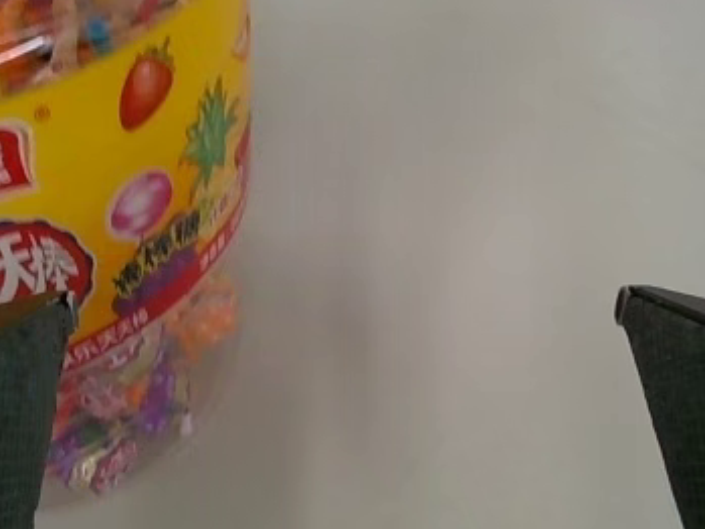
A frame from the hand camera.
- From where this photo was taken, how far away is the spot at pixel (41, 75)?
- about 4.7 in
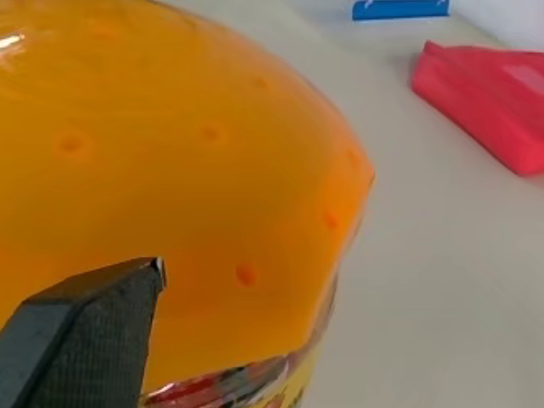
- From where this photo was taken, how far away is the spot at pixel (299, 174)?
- about 6.0 in
